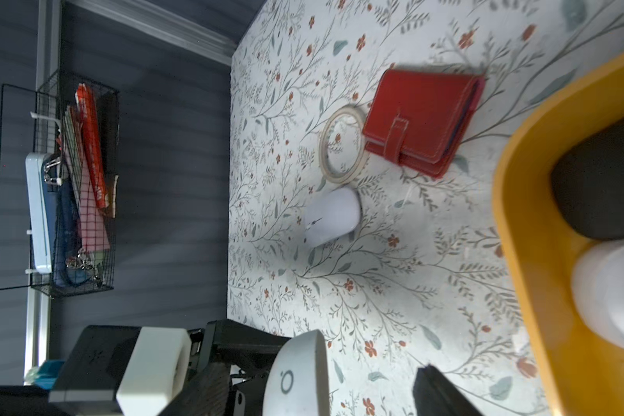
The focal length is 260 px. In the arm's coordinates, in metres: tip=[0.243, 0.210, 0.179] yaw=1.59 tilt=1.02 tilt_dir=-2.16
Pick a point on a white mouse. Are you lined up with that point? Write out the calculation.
White mouse: pixel (332, 213)
Going straight down, the gripper lands at: (506, 307)
Offset right in the picture ≈ -0.181 m
Offset up in the picture ≈ 0.079 m
Picture right, in the arm's axes = (cos(yaw), sin(yaw)) = (cos(1.59), sin(1.59)) = (-0.019, 1.000)
Picture up, in the arm's axes = (-sin(yaw), cos(yaw)) = (-1.000, -0.019)
Move = offset right · picture right + offset up · picture up = -0.181 · (-0.019, 1.000) + 0.079 · (-1.000, -0.019) = (-0.076, -0.183) m
New position = tip + move = (0.243, 0.210) + (-0.076, -0.183) = (0.167, 0.027) m
Length of the move = √((-0.076)² + (-0.183)²) = 0.198 m
Lined up (within 0.02 m)? 0.198 ≥ 0.02, so no
